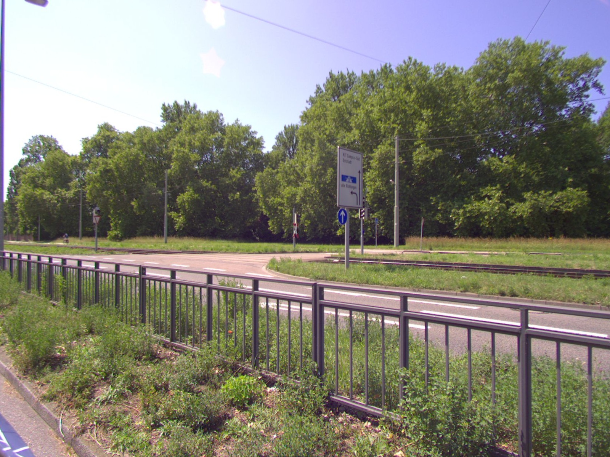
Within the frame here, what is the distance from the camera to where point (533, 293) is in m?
9.36

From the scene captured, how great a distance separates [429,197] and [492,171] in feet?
23.4

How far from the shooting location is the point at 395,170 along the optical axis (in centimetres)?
4143

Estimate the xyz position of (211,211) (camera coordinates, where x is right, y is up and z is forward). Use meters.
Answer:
(-16.79, 2.84, 67.09)

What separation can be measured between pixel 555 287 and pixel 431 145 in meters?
35.4

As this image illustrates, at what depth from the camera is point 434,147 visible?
4280 centimetres

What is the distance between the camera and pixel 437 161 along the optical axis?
43.3 meters

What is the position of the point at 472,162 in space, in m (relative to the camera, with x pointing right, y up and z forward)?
(19.29, 7.35, 44.52)

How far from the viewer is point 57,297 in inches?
281

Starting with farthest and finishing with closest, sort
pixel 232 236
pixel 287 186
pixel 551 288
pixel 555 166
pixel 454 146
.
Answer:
pixel 232 236, pixel 287 186, pixel 454 146, pixel 555 166, pixel 551 288

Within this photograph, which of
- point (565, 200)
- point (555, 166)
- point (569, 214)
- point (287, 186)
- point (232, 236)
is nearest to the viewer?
point (565, 200)

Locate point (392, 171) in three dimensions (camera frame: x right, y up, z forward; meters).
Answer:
(9.46, 6.05, 41.46)

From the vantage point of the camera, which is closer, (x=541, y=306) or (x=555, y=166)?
(x=541, y=306)

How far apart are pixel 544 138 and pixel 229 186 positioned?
44361 mm

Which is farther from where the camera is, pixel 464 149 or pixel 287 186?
pixel 287 186

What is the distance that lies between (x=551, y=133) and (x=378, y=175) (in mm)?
19119

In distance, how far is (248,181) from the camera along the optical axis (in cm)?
6450

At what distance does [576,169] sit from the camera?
4079cm

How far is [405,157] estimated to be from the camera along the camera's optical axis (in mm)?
44484

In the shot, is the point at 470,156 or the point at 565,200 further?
the point at 470,156

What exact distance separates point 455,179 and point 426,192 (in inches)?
139

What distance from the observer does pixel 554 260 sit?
703 inches

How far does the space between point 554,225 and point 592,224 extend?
15.4 feet
